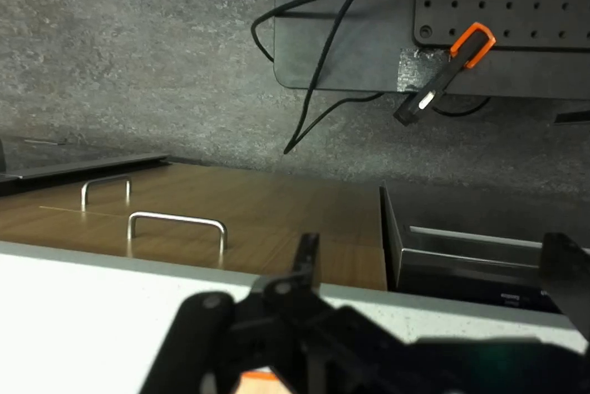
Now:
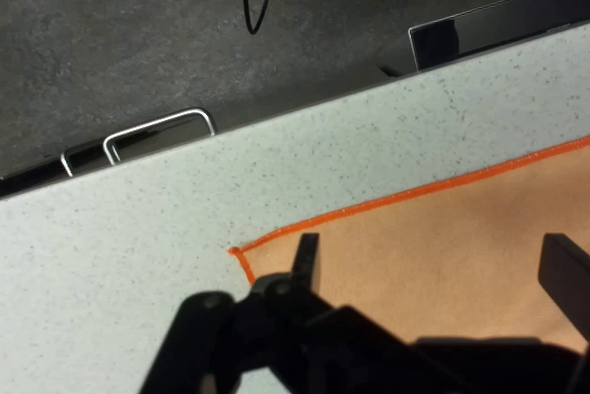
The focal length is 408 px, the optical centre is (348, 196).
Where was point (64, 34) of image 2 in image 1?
[128, 47]
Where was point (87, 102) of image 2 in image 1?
[118, 107]
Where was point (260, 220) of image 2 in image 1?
hidden
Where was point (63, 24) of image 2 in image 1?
[132, 39]
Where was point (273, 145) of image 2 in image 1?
hidden
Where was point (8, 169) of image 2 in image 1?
[15, 132]
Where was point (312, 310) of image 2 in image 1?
on the gripper
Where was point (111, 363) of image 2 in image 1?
out of view
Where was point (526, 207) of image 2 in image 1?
out of view
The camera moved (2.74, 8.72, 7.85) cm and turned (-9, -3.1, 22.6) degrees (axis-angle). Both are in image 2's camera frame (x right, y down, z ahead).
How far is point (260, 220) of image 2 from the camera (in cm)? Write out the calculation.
In image 1: hidden, so can't triangulate
Estimated depth ≈ 27.9 cm
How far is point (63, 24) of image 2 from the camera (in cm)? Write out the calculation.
In image 1: (132, 39)
Lens distortion: small
Corrected for the turn = (132, 39) rotated by (9, 3.1, -22.6) degrees = (91, 65)
Shift in y = 65 − 24 = 41 px
Pixels from centre = 65 − 196 = -131 px
Depth = (focal length × move down − pixels from centre × move ahead) ÷ shift = (408 × 8.72 − (-131) × 7.85) ÷ 41 = (3557.76 − (-1028.35)) ÷ 41 = 4586.11 ÷ 41 = 111.9 cm
